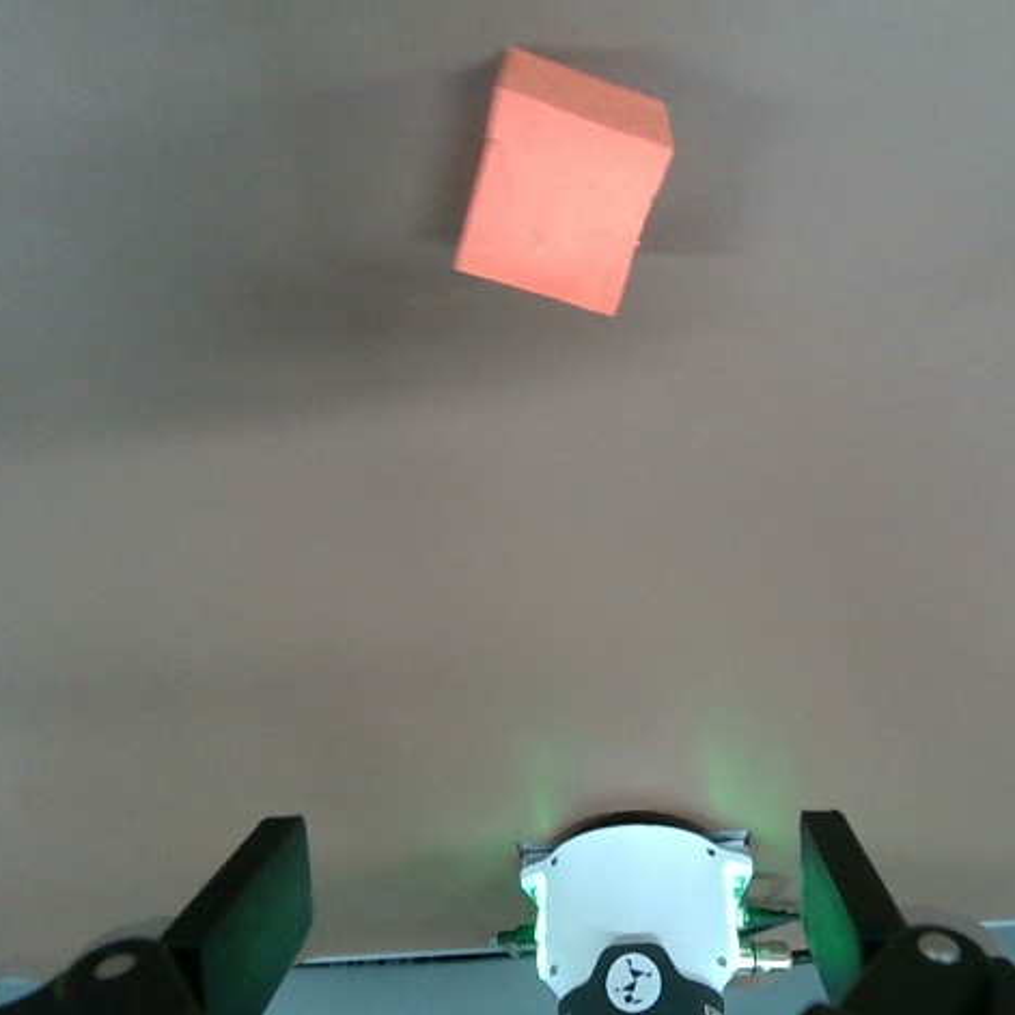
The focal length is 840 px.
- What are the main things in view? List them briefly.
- orange block, black gripper fingers, white device
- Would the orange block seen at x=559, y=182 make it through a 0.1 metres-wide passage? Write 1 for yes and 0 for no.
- 1
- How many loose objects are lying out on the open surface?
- There is one loose object on the surface.
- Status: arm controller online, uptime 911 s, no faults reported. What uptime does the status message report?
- 911 s
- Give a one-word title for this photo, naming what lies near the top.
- Block
